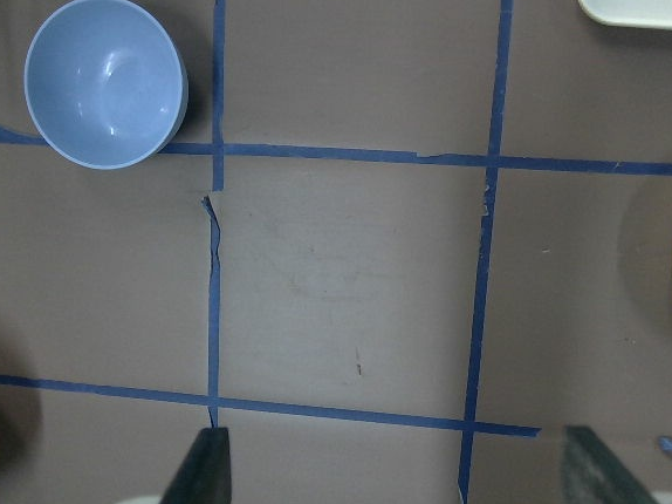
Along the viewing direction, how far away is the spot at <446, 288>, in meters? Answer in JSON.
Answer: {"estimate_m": 0.47}
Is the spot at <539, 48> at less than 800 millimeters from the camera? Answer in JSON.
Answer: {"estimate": true}
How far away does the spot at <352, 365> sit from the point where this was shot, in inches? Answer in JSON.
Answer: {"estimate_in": 20}
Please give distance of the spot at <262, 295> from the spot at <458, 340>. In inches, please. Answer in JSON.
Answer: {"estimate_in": 7}
